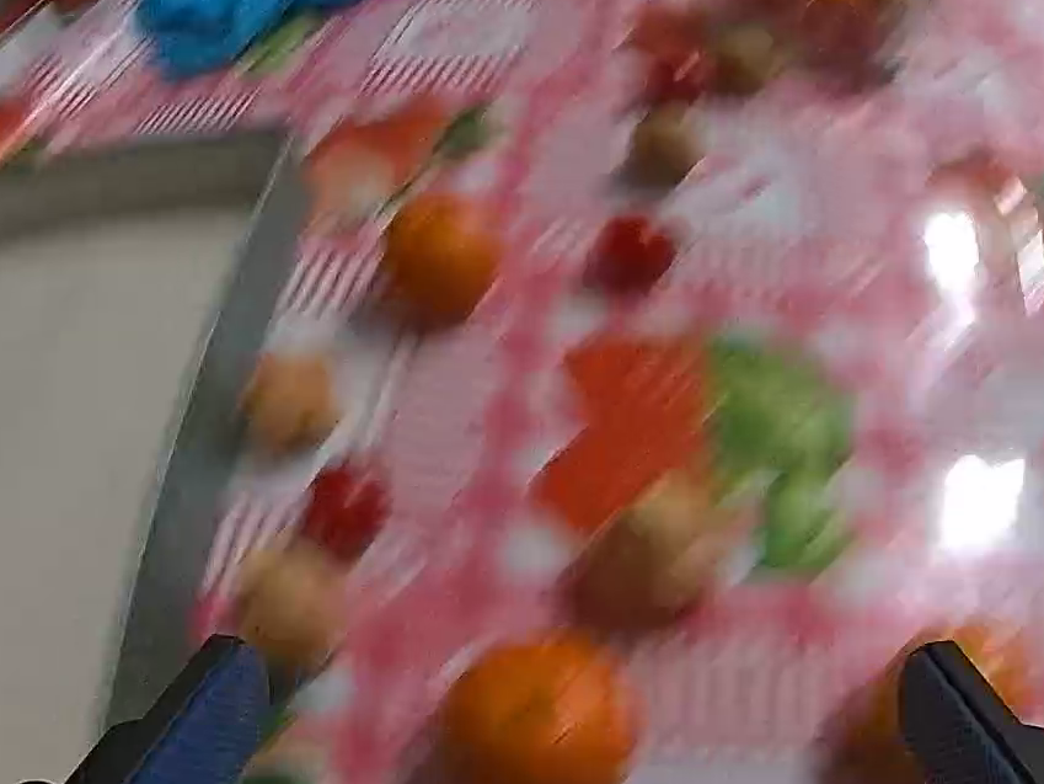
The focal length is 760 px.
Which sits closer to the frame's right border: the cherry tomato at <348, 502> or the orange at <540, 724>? the orange
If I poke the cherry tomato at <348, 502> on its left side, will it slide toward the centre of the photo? yes
